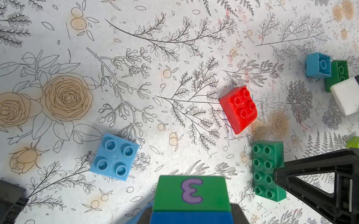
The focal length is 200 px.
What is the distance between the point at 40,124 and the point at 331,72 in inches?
15.59

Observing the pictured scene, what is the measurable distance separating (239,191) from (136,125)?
0.494 feet

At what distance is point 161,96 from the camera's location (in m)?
0.22

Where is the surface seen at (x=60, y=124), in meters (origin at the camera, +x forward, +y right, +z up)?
(0.181, -0.103, -0.010)

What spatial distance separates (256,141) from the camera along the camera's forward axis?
0.26m

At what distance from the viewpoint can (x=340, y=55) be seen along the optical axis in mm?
349

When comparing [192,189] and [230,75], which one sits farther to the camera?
[230,75]

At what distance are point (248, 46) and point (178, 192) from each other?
0.23 m

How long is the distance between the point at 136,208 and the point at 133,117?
8.4 centimetres

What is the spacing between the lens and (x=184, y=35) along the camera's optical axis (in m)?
0.23

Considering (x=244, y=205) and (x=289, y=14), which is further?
(x=289, y=14)

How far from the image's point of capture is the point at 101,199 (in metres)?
0.19

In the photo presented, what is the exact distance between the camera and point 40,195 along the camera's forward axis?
0.573ft

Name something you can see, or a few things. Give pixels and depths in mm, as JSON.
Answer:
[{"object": "light blue square brick", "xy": [114, 157], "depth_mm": 178}]

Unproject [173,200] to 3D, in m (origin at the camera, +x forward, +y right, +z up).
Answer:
(0.084, -0.002, -0.034)

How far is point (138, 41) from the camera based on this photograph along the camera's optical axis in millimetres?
208

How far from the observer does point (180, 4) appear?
227 mm

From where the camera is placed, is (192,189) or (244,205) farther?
(244,205)
